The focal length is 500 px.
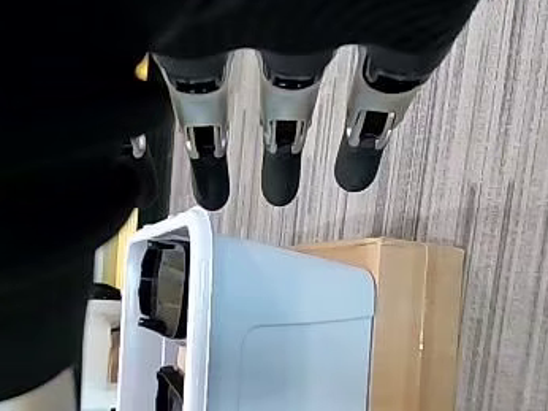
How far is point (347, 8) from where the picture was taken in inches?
3.09

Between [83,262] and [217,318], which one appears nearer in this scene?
[83,262]

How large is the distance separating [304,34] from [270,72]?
0.05 m

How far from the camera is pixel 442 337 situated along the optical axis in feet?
2.04

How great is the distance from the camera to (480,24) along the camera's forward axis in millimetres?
663

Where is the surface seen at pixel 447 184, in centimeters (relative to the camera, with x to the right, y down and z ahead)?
(22.8, -2.5, 67.8)

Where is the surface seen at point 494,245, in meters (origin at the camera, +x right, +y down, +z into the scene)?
(0.266, 0.049, 0.610)

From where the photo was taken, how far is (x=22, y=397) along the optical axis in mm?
64

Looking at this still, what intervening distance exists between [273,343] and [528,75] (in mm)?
414

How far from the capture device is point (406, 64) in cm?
11.4

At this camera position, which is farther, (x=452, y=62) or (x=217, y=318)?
(x=452, y=62)

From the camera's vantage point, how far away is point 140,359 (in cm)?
78.7

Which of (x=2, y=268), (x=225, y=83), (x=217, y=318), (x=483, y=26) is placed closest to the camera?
(x=2, y=268)

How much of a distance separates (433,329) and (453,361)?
59 mm

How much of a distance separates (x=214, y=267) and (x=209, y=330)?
0.06 metres

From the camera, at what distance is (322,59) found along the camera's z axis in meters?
0.13

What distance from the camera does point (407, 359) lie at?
592 mm

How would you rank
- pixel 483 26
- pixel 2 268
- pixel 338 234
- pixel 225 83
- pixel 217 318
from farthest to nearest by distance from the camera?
pixel 338 234, pixel 483 26, pixel 217 318, pixel 225 83, pixel 2 268

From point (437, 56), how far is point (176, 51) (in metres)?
0.05

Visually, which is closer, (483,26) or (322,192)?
(483,26)

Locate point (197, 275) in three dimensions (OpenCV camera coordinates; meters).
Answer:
(-0.071, 0.064, 0.453)

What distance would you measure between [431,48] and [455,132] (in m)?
0.62

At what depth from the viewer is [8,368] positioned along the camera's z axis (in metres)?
0.06
